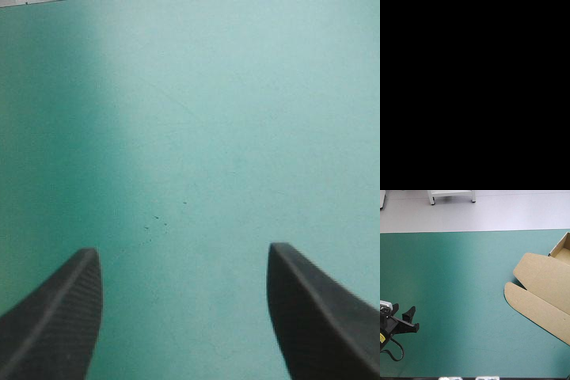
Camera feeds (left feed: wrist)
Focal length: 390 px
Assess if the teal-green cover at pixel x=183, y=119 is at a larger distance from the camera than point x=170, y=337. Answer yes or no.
yes
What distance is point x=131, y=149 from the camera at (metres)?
0.392 metres
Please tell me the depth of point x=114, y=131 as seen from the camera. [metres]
0.407 metres
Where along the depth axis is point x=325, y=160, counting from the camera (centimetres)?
38.4 centimetres
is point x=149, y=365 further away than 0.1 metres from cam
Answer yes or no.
yes
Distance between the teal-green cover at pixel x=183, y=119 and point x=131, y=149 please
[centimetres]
6.8 centimetres
